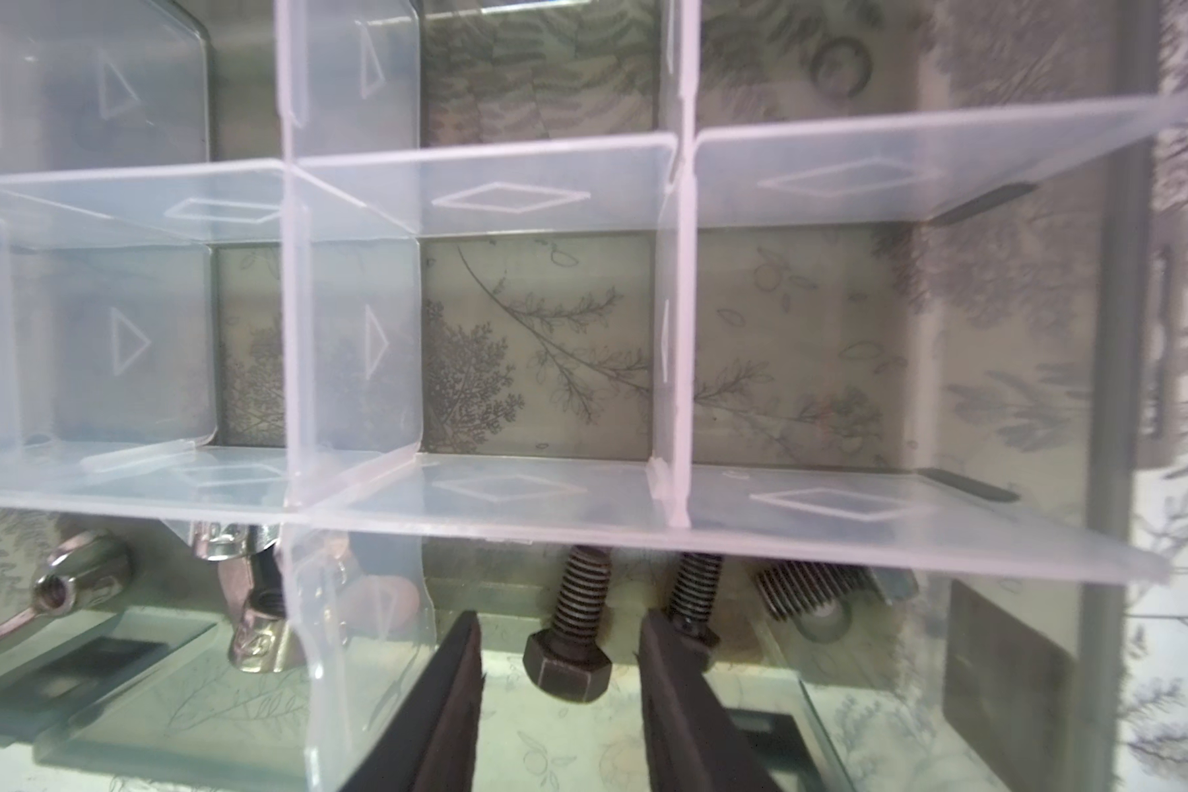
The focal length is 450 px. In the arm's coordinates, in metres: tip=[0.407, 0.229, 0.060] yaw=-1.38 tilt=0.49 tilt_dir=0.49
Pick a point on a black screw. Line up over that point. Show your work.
Black screw: at (565, 661)
Going straight down, the gripper lands at: (571, 579)
Offset right in the image: about 0.000 m
Offset up in the image: about -0.018 m
Image right, in the arm's axes = (cos(yaw), sin(yaw)) = (cos(-1.38), sin(-1.38)) = (0.190, -0.982)
Image up, in the arm's axes = (-sin(yaw), cos(yaw)) = (0.982, 0.190)
Move = offset right * image right + offset up * image up = 0.000 * (0.190, -0.982) + (-0.018) * (0.982, 0.190) = (-0.018, -0.003) m
New position = tip + move = (0.407, 0.229) + (-0.018, -0.003) = (0.389, 0.226) m
Length of the move = sqrt((-0.018)^2 + (-0.003)^2) = 0.018 m
Lined up before moving (within 0.02 m)? 0.018 < 0.02, so yes
